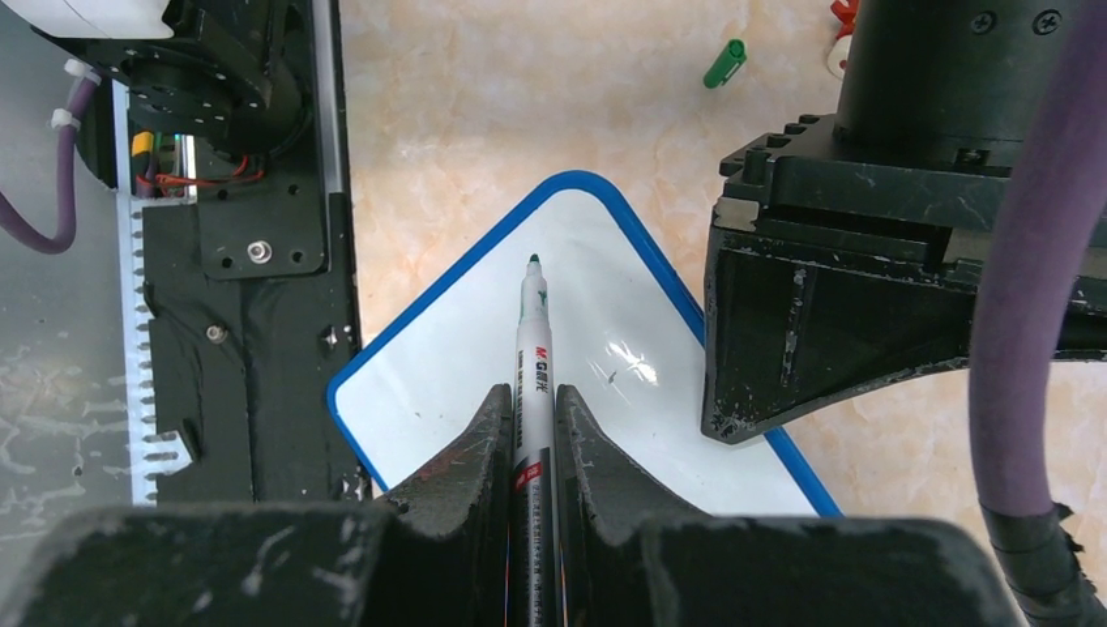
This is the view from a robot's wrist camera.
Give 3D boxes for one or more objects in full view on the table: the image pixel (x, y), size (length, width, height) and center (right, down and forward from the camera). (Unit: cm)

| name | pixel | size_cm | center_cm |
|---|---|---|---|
| green marker cap | [732, 56] | [1.4, 1.3, 3.9] | [10.5, -15.1, 35.0] |

